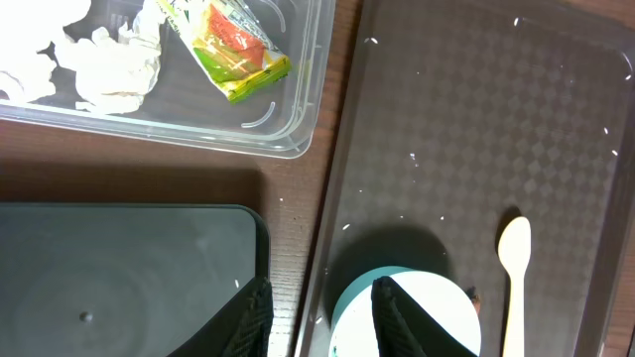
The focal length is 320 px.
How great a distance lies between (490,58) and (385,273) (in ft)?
0.70

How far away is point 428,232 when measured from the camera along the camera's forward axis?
28.7 centimetres

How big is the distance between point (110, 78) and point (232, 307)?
201 mm

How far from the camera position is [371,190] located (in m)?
0.28

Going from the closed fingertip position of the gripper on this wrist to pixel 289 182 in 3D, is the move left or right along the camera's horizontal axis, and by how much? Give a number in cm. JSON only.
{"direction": "left", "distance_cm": 2.4}

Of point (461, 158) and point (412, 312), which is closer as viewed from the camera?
point (412, 312)

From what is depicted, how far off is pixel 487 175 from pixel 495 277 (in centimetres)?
9.8

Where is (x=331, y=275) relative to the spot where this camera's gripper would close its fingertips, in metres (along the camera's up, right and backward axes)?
(-0.048, 0.011, -0.178)

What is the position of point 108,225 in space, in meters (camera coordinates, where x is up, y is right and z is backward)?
(-0.035, -0.158, -0.240)

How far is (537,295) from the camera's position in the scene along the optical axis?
1.024 feet

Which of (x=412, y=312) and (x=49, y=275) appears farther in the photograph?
(x=49, y=275)

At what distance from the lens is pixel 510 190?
11.77 inches

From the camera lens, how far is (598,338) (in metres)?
0.32

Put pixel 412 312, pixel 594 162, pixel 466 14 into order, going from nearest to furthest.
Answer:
pixel 412 312 < pixel 466 14 < pixel 594 162

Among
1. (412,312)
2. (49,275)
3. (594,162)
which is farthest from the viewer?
(594,162)

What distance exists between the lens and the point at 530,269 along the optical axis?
30.9cm

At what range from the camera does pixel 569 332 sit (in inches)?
12.67

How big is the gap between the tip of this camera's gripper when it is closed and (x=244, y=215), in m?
0.17

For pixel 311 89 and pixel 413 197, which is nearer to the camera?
pixel 311 89

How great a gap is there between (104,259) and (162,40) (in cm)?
17.0

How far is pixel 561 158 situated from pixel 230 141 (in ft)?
1.01

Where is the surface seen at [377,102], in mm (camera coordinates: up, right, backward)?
(64, 49, -271)

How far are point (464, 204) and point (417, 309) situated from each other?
0.811ft

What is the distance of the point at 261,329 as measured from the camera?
3.24 inches

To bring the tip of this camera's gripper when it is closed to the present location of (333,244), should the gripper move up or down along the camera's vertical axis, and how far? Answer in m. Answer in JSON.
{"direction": "down", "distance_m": 0.021}

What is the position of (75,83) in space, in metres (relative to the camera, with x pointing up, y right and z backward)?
(0.067, -0.170, -0.223)

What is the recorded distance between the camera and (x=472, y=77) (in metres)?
0.28
